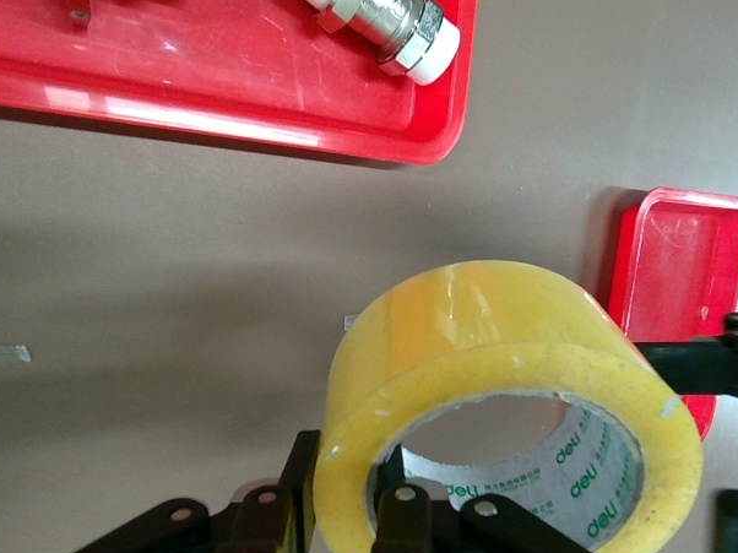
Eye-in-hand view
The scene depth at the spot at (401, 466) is 13.6 cm.
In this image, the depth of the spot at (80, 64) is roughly 23.4 cm.
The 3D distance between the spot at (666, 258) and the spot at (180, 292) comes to 53.6 cm.
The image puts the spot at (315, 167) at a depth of 31.0 cm.
